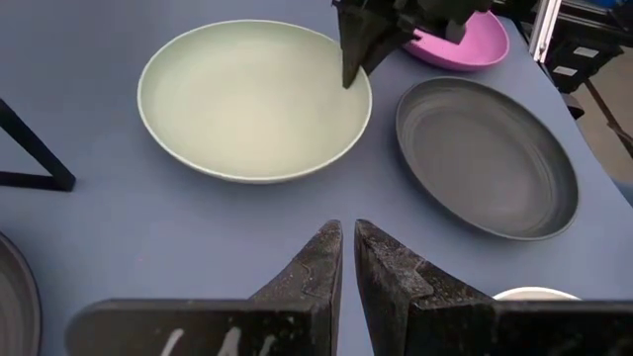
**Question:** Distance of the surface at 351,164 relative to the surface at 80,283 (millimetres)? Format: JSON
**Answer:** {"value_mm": 218}

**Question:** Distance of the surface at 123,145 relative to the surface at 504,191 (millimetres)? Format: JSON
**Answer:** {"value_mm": 345}

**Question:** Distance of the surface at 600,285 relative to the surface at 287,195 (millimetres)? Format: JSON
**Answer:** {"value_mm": 289}

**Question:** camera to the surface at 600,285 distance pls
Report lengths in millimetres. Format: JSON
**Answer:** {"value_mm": 282}

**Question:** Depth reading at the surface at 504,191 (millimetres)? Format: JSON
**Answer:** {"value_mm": 310}

